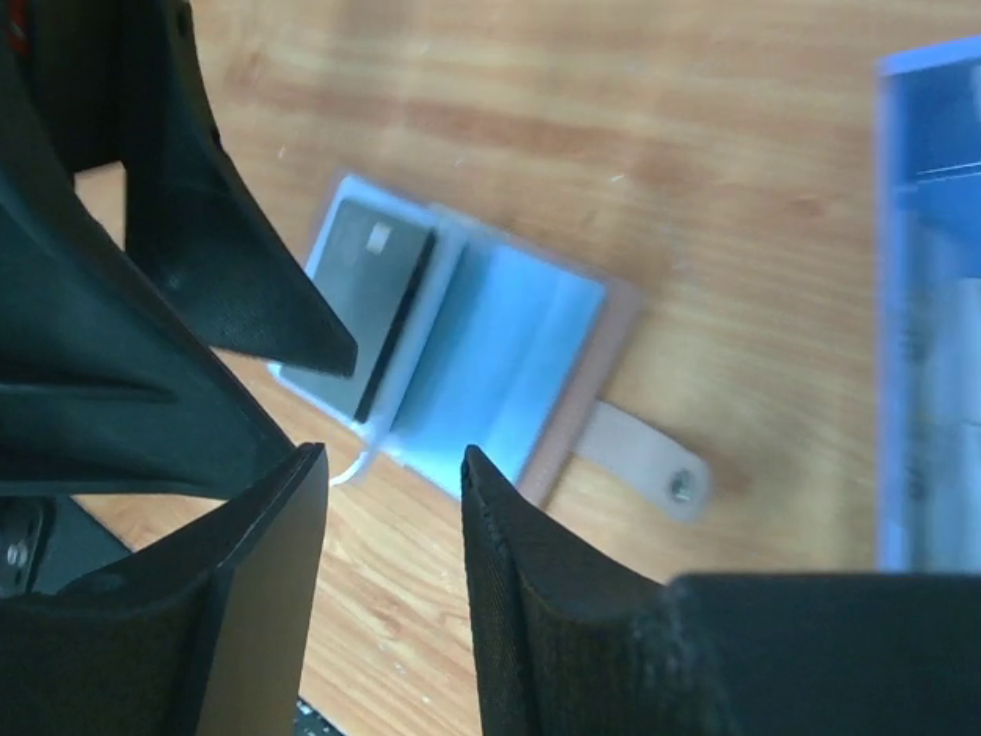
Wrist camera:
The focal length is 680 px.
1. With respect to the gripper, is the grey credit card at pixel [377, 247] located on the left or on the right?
left
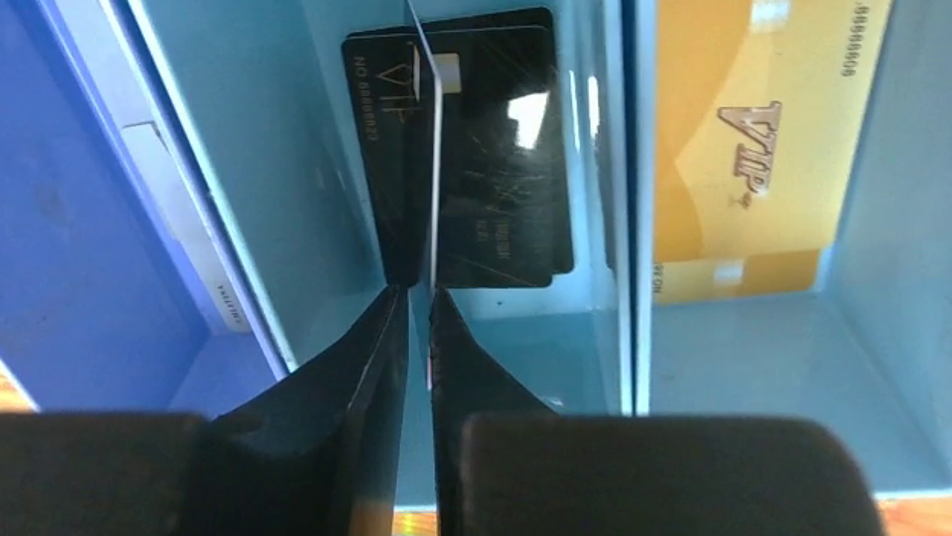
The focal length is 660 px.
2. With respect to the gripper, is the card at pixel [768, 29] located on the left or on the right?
right
